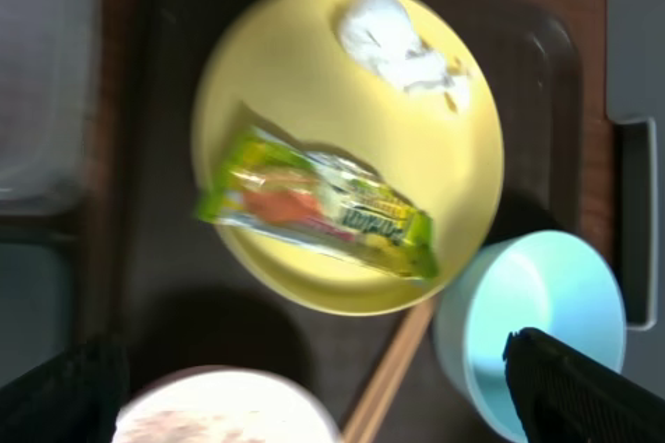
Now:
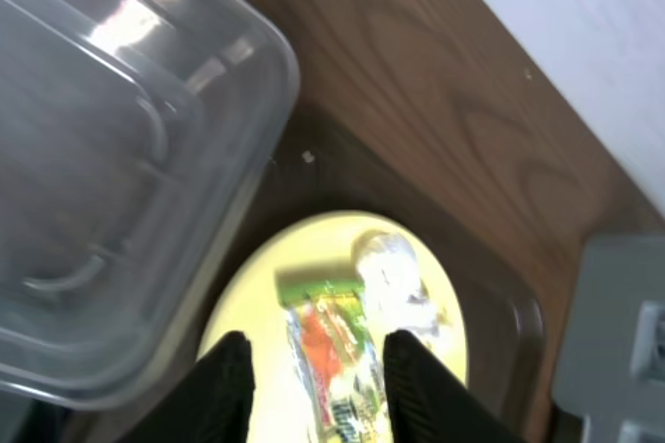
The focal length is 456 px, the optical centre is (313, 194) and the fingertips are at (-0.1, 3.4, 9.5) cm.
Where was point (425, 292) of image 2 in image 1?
[426, 46]
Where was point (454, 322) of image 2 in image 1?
[471, 71]
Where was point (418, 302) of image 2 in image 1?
[418, 56]
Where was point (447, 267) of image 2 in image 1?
[444, 16]
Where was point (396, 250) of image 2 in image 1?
[377, 9]
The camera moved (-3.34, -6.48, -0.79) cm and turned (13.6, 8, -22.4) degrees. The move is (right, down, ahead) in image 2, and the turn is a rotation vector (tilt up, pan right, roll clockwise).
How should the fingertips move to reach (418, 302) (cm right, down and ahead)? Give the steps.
Match in image 1: (418, 56)
Lens distortion: small
Corrected for the turn = (418, 56) rotated by (-13.6, -8, 22.4) degrees = (373, 203)
Disparity in y = 203 − 302 = -99 px
Pixels from centre = 203 − 194 = 9 px
Depth = (focal length × move down − pixels from centre × move ahead) ÷ disparity = (456 × (-6.48) − 9 × (-0.79)) ÷ (-99) = (-2954.88 − (-7.11)) ÷ (-99) = -2947.77 ÷ (-99) = 29.8 cm
Right of the camera = (x − centre x) × depth ÷ focal length = (418 − 313) × 29.8 ÷ 456 = 6.9 cm
Down from the camera = (y − centre y) × depth ÷ focal length = (302 − 194) × 29.8 ÷ 456 = 7.1 cm
Offset = (right, down, depth) − fingertips = (6.9, 7.1, 29.8) − (-0.1, 3.4, 9.5) = (7.0, 3.7, 20.3) cm
Between the fingers? no
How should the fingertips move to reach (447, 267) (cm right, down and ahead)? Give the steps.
Match in image 1: (444, 16)
Lens distortion: small
Corrected for the turn = (444, 16) rotated by (-13.6, -8, 22.4) degrees = (407, 179)
Disparity in y = 179 − 267 = -88 px
Pixels from centre = 179 − 194 = -15 px
Depth = (focal length × move down − pixels from centre × move ahead) ÷ disparity = (456 × (-6.48) − (-15) × (-0.79)) ÷ (-88) = (-2954.88 − 11.85) ÷ (-88) = -2966.73 ÷ (-88) = 33.7 cm
Right of the camera = (x − centre x) × depth ÷ focal length = (447 − 313) × 33.7 ÷ 456 = 9.9 cm
Down from the camera = (y − centre y) × depth ÷ focal length = (267 − 194) × 33.7 ÷ 456 = 5.4 cm
Offset = (right, down, depth) − fingertips = (9.9, 5.4, 33.7) − (-0.1, 3.4, 9.5) = (10.0, 2.0, 24.2) cm
Between the fingers? no
